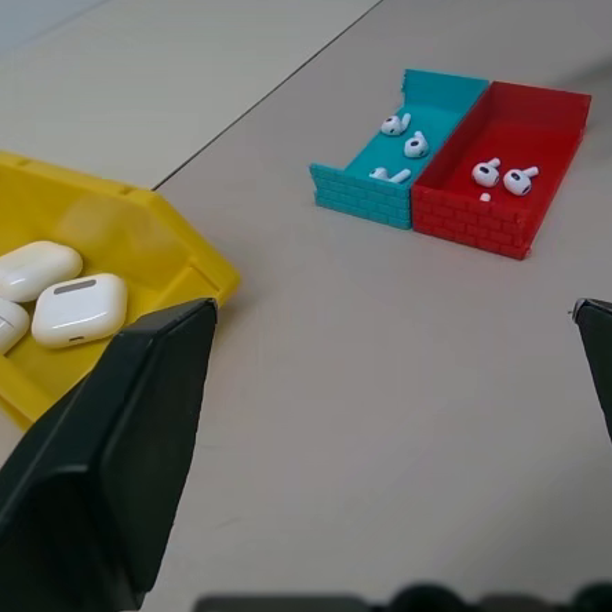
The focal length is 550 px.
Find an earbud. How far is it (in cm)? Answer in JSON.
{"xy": [517, 179], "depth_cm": 34.7}
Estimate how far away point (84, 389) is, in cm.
6.8
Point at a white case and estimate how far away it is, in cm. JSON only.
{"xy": [79, 310], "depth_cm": 29.5}
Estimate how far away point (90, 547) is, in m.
0.06
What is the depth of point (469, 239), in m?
0.32
